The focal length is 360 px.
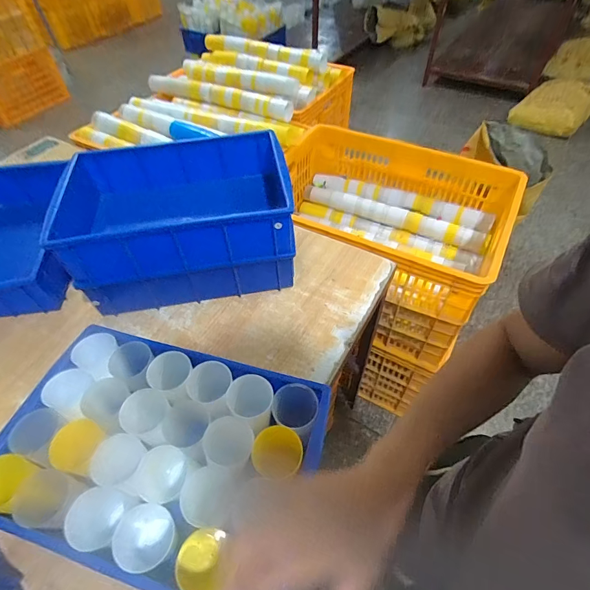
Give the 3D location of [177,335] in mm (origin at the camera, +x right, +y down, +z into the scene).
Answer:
(-227, 78, 703)

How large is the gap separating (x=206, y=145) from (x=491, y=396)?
0.725 metres

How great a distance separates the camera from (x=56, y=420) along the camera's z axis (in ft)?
1.668

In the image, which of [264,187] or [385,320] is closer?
[264,187]

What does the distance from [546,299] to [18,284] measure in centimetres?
84.2

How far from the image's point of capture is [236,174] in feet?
2.721

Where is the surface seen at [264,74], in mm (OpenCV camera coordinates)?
(-105, -774, 1274)

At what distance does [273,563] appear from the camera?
0.891 ft

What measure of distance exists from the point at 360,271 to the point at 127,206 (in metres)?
0.528

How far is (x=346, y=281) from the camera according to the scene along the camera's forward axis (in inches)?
30.47

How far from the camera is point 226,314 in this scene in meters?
0.731

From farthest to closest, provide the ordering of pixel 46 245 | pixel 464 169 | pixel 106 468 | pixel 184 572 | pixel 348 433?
pixel 348 433 → pixel 464 169 → pixel 46 245 → pixel 106 468 → pixel 184 572

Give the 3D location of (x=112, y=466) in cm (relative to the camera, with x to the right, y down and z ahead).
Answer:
(-23.1, 21.7, 46.0)

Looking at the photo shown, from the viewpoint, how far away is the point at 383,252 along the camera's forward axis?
830 mm

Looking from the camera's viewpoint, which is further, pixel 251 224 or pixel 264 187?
pixel 264 187

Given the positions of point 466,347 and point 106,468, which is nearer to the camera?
point 466,347

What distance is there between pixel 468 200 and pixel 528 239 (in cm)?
116.2

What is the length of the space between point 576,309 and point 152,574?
479mm

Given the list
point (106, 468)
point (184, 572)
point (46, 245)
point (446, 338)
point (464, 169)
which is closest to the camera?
point (184, 572)

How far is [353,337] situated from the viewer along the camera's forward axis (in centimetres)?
68.5

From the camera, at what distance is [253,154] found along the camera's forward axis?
807mm

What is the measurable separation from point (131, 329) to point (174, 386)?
0.828ft

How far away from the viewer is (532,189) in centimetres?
147.1
